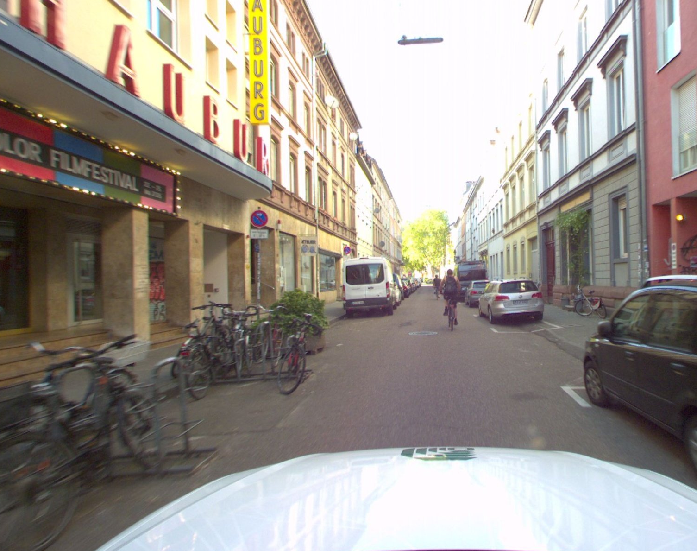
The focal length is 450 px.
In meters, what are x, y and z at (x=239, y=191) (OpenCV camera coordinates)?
(-3.09, -2.45, 14.24)

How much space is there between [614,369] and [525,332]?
794 cm

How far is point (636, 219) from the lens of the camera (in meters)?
11.2

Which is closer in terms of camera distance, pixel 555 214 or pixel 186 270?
pixel 186 270

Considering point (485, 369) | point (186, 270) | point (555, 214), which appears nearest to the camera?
point (485, 369)

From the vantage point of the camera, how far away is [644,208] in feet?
34.4

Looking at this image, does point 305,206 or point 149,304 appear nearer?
point 149,304

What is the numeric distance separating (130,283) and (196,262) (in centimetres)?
245

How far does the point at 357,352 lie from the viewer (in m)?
9.60

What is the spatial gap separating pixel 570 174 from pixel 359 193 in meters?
25.0

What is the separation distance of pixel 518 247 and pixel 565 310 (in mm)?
12430

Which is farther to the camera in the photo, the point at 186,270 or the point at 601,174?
the point at 601,174

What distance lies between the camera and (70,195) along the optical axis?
29.1 feet

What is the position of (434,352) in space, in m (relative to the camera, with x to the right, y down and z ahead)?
(1.74, 1.52, 8.73)

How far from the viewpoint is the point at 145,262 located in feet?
34.2

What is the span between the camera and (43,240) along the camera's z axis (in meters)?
10.4

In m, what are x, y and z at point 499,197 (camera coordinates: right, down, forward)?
(12.32, -6.25, 34.74)

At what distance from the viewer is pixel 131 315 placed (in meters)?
10.1

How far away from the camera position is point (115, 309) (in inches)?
399

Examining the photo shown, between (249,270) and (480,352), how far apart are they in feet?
30.2

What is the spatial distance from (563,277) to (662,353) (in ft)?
53.6

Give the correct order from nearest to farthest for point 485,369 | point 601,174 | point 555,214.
1. point 485,369
2. point 601,174
3. point 555,214

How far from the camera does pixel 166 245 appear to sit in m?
14.5
